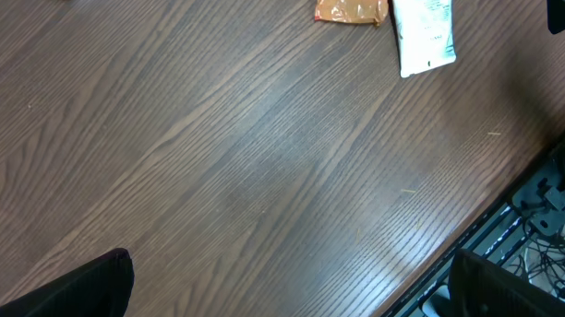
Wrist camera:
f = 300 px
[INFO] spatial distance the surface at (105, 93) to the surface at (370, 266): 41.1 cm
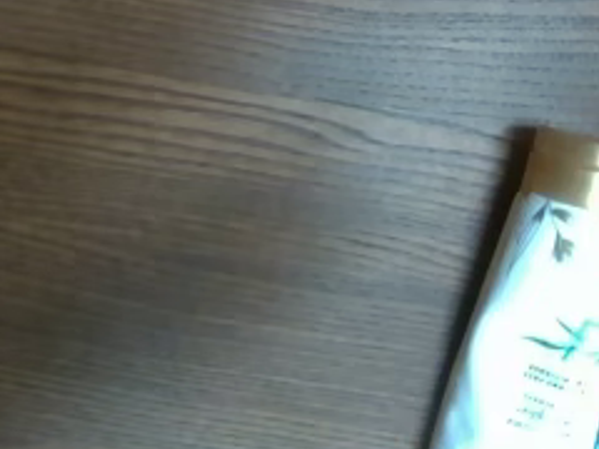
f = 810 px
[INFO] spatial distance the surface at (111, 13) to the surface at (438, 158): 14.8 cm
